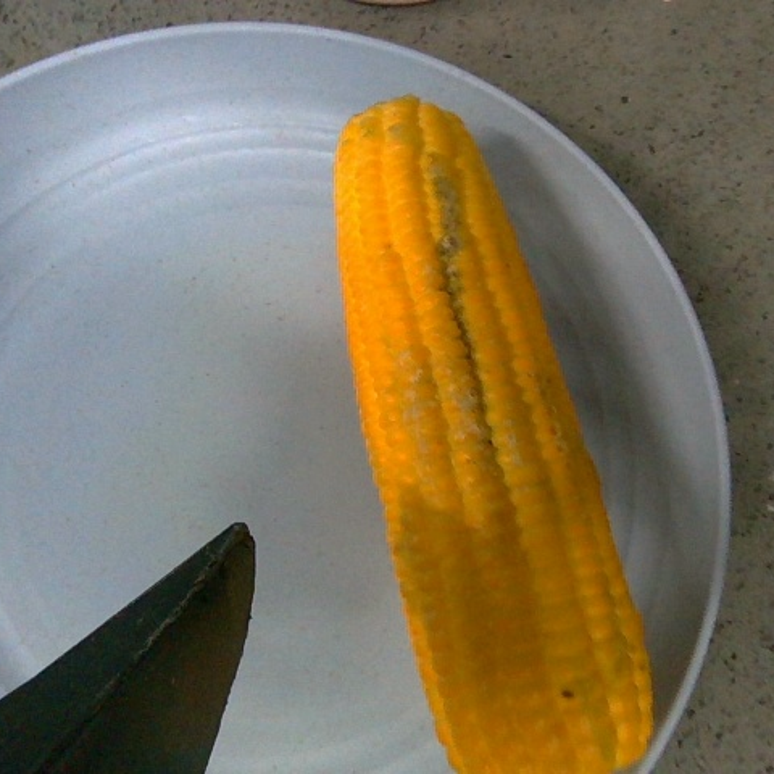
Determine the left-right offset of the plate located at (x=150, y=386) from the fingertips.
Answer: 90 mm left
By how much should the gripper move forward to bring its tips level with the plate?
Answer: 70 mm
